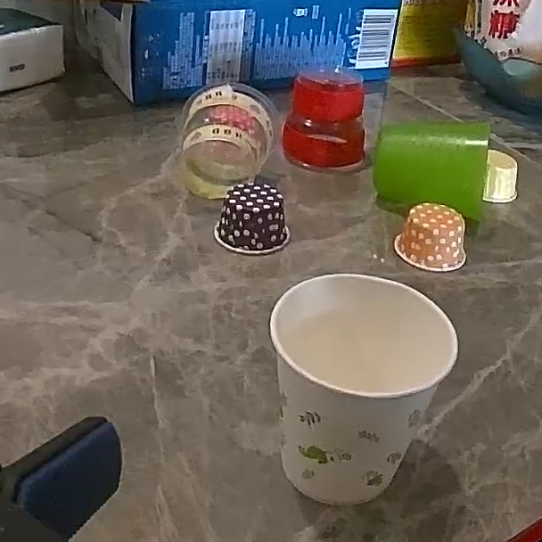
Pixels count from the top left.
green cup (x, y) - (432,170)
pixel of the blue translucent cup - No blue translucent cup in this image.
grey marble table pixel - (22,264)
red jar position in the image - (325,121)
